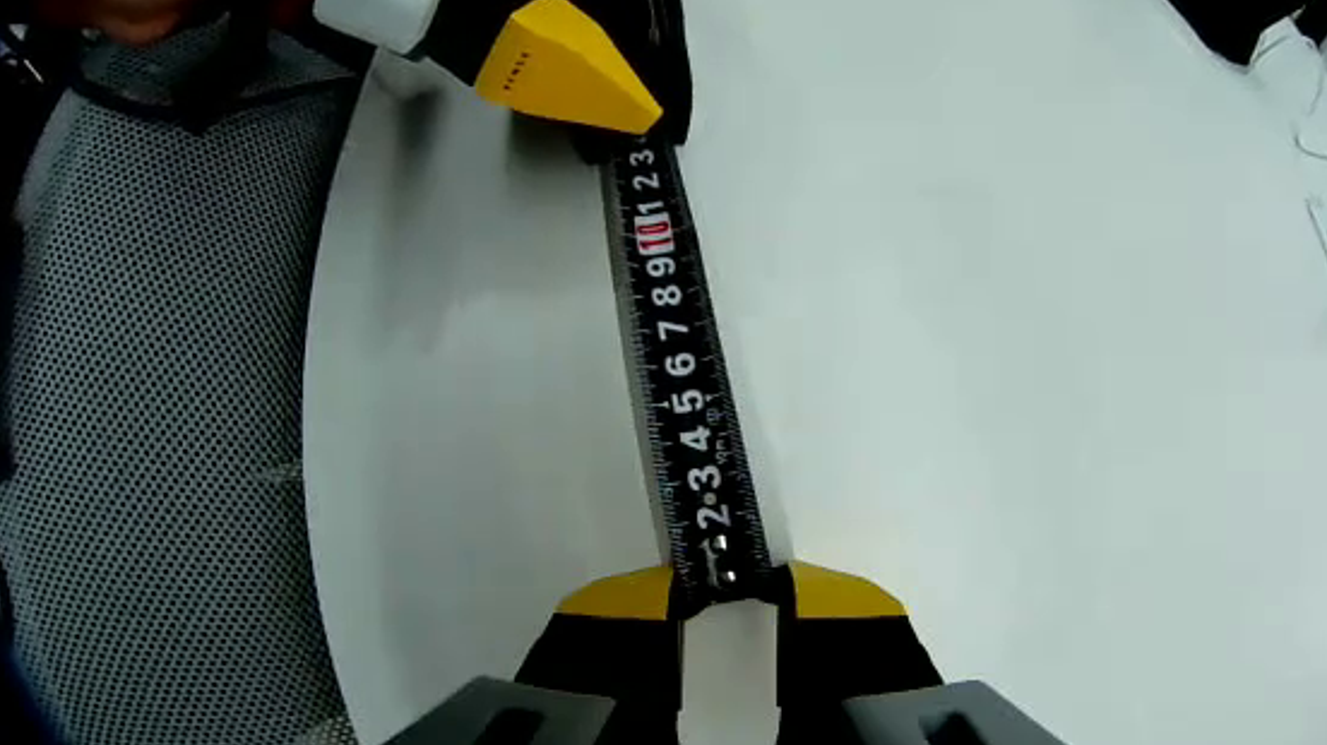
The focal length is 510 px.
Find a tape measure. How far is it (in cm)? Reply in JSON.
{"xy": [681, 388], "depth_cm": 12.0}
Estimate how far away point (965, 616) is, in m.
0.120
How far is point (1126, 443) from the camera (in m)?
0.134
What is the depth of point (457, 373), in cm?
14.6
